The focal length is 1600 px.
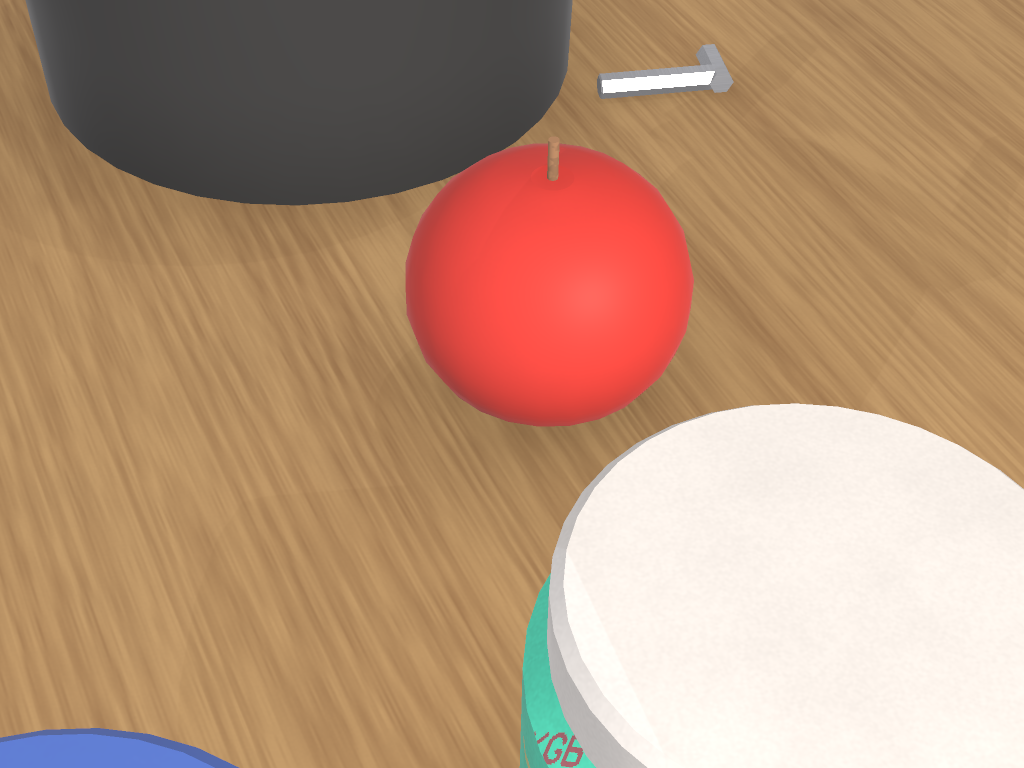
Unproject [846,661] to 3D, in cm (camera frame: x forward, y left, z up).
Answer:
(21.9, -4.6, -3.8)

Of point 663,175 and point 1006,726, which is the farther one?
point 663,175

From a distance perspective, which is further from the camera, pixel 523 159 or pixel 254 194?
pixel 254 194

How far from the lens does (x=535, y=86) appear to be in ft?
1.545

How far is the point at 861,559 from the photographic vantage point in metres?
0.233

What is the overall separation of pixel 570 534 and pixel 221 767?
0.098 metres

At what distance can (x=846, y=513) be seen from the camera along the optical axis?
0.239m

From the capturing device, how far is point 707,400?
396 mm

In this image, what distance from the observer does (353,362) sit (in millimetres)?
404

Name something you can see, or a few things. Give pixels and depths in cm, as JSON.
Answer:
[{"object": "hex key", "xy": [669, 78], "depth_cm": 49.0}]

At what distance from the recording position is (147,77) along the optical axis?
1.409ft

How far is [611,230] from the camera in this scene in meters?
0.350

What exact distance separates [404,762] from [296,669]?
33 mm

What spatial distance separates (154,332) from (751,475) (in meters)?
0.212

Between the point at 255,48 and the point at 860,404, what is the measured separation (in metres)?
0.179

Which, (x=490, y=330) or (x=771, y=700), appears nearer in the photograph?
(x=771, y=700)

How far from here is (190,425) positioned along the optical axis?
38.7 cm

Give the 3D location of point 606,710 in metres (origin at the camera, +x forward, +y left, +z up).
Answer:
(0.214, -0.013, -0.044)
